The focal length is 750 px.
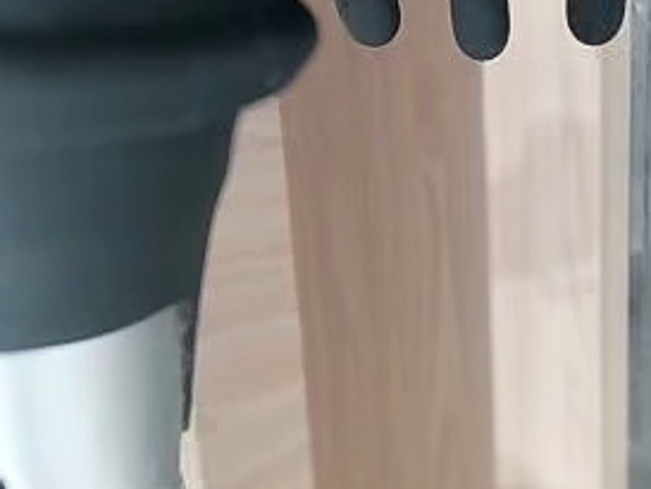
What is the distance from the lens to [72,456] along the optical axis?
6.3 centimetres

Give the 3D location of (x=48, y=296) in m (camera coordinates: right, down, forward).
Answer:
(-0.018, 0.003, 0.054)

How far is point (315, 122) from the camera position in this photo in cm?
74.9

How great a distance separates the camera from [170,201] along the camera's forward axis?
57 millimetres

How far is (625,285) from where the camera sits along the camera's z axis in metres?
0.657

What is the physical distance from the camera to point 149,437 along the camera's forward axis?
6.7 centimetres

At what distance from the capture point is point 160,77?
49 millimetres

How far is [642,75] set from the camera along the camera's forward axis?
61.5 cm

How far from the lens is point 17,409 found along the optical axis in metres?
0.059

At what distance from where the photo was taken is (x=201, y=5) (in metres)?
0.051
